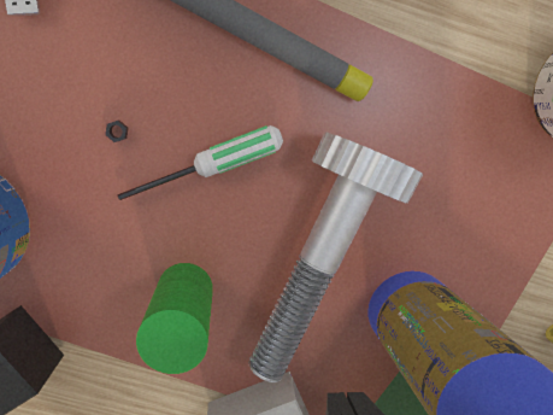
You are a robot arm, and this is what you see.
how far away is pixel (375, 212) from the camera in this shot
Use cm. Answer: ~23.3cm
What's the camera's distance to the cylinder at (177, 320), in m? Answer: ~0.174m
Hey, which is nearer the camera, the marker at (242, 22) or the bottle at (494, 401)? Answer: the bottle
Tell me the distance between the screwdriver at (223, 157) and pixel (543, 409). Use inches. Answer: ~6.1in
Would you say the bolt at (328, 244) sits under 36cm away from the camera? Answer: yep
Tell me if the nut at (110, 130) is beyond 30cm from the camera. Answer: nope
